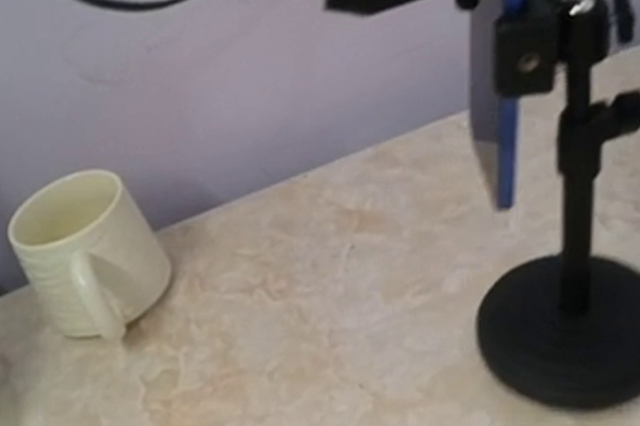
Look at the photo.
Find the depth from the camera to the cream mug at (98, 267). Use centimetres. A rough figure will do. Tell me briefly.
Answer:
The depth of the cream mug at (98, 267) is 64cm.
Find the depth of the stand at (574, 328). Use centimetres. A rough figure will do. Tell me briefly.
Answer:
The depth of the stand at (574, 328) is 53cm.
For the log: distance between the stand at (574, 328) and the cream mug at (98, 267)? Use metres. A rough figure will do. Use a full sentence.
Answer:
Measured in 3D, the distance from the stand at (574, 328) to the cream mug at (98, 267) is 0.32m.
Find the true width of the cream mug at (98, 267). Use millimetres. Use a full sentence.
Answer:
The real width of the cream mug at (98, 267) is roughly 92mm.
